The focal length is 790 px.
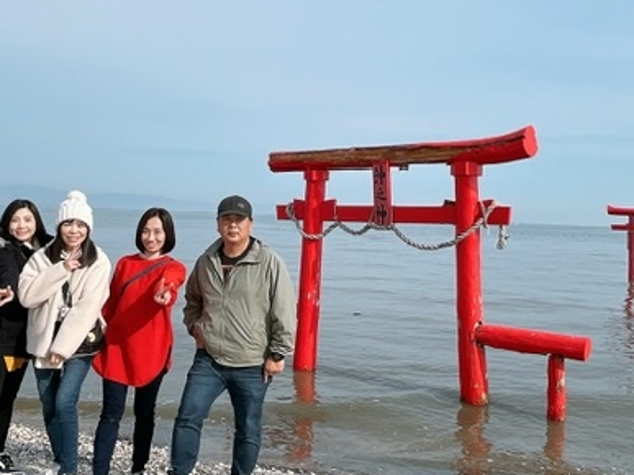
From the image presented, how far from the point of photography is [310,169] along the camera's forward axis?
9407 millimetres

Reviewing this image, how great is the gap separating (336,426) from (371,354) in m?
4.14

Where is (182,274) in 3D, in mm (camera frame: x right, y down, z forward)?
(-845, 230, 4977)

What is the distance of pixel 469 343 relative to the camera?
27.3ft

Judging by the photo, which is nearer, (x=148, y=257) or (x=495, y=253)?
(x=148, y=257)

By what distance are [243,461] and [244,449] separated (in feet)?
0.28

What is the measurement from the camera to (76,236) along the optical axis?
4.83 metres

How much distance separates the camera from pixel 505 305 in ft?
64.4

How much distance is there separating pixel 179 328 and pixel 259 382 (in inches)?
380

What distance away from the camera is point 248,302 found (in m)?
4.96

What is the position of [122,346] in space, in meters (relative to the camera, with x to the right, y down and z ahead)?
(-1.24, 0.69, 5.07)

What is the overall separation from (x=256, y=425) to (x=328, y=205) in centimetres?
462

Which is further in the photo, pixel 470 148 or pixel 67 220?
pixel 470 148

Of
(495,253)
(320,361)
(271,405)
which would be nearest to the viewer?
(271,405)

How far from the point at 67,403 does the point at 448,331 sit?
35.7 feet

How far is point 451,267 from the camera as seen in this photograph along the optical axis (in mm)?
32221

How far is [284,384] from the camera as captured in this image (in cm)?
992

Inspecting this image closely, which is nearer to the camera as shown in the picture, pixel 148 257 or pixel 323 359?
pixel 148 257

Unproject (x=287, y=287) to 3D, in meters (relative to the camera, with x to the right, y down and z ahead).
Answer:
(-0.19, 0.31, 5.00)

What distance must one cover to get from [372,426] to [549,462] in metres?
1.88

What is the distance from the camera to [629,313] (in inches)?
750

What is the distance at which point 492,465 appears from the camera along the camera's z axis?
707cm

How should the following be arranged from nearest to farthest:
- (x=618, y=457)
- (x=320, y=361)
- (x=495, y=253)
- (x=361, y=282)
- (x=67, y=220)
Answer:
(x=67, y=220) → (x=618, y=457) → (x=320, y=361) → (x=361, y=282) → (x=495, y=253)
